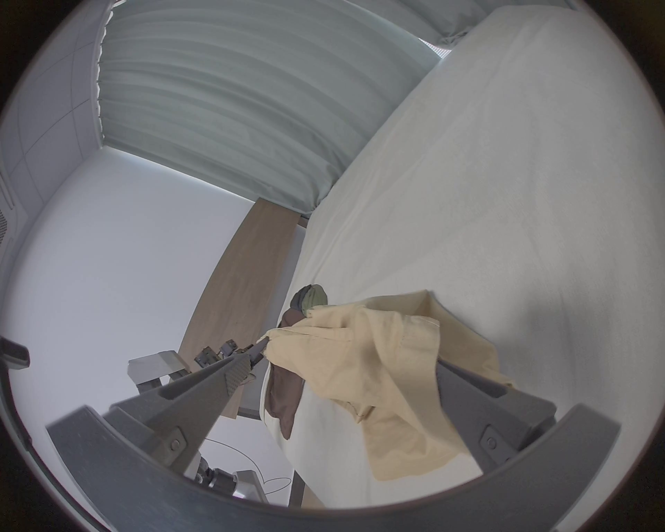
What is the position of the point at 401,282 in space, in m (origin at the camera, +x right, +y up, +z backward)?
(0.121, -0.028, -0.299)

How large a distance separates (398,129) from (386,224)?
1.625 ft

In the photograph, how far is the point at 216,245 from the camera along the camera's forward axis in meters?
1.115

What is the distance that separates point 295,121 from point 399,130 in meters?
0.693

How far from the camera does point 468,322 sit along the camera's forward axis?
17.0cm

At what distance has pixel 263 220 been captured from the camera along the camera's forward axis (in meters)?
1.299

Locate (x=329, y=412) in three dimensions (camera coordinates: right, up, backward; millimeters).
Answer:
(-4, -309, -314)

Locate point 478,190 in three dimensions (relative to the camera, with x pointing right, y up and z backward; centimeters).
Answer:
(21.9, 11.3, -20.7)

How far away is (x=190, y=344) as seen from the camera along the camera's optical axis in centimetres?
75.6

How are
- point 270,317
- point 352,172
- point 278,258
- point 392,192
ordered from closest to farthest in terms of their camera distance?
point 392,192
point 352,172
point 270,317
point 278,258

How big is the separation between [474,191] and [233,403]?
1.204 metres

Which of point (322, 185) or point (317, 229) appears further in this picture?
point (322, 185)

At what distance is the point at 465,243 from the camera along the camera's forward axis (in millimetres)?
208

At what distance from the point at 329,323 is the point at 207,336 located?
2.975 ft

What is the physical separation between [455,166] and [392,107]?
85.4 cm

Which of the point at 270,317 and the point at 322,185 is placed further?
the point at 322,185

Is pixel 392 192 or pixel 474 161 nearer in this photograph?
pixel 474 161

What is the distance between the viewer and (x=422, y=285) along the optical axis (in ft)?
0.841

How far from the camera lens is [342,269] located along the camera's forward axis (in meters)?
0.540

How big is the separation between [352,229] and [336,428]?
54.4 centimetres

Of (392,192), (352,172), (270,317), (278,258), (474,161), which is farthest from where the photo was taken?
(278,258)

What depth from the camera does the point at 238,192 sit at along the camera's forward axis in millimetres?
1328

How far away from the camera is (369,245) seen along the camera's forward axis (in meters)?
0.453
